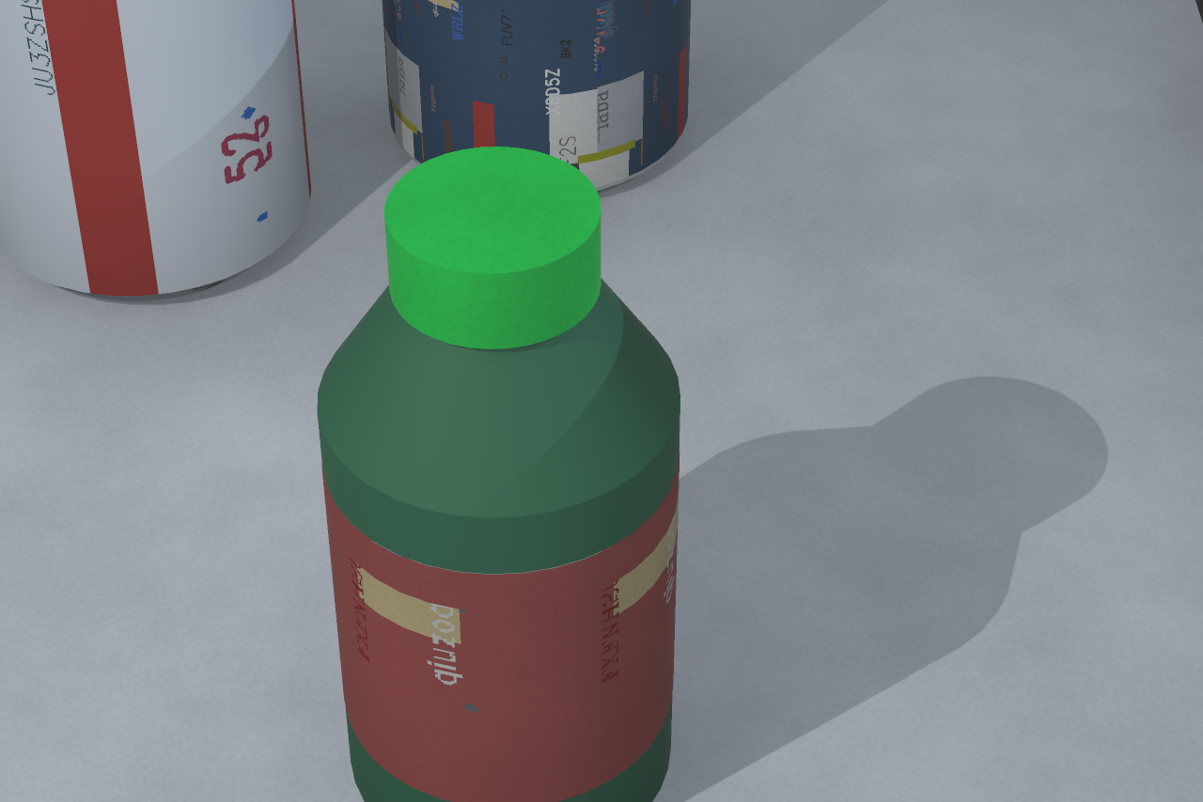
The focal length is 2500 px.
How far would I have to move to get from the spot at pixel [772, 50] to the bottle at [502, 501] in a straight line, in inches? 10.2
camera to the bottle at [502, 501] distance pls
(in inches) 13.7
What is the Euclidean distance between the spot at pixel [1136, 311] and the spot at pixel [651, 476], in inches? 7.1
